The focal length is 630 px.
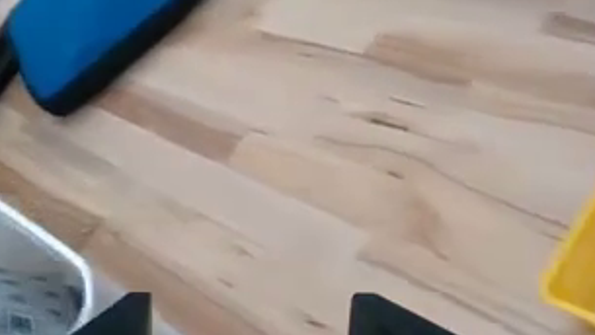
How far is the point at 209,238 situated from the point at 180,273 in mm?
36

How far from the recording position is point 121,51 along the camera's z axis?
0.65m

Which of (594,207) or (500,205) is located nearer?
(594,207)

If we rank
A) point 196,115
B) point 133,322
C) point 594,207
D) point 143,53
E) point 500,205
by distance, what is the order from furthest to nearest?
1. point 143,53
2. point 196,115
3. point 500,205
4. point 594,207
5. point 133,322

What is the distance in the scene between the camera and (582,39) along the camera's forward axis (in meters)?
0.46

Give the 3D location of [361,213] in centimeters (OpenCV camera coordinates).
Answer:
(4.3, 3.3, 45.6)

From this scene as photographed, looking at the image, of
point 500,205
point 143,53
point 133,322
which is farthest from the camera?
point 143,53

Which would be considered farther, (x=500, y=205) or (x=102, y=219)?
(x=102, y=219)

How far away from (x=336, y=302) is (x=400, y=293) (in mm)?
42

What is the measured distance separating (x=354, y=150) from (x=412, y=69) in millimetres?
78

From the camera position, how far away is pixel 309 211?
475 mm

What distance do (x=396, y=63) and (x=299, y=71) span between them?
0.274 ft

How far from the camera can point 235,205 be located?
50.5 centimetres

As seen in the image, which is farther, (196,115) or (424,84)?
(196,115)

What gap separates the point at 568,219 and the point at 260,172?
22.0 centimetres

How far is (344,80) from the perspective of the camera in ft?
1.73

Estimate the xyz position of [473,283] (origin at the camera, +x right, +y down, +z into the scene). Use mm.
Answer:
(104, 71, 401)

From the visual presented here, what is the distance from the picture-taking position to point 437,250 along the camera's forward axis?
420 mm

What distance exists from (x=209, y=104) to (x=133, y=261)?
16.1 centimetres

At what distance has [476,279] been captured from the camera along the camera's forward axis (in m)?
0.40

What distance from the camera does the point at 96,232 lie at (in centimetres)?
55.3

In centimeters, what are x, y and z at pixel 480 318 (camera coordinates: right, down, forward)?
(10.5, 8.9, 38.8)

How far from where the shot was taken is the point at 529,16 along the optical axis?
1.602 feet
